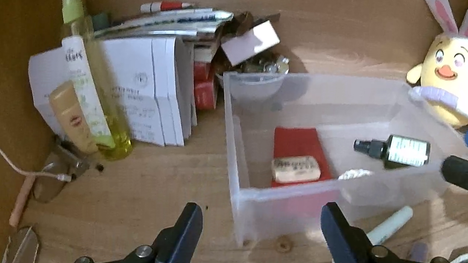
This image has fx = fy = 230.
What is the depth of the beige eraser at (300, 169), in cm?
20.1
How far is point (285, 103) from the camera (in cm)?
27.5
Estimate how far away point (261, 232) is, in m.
0.17
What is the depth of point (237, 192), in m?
0.13
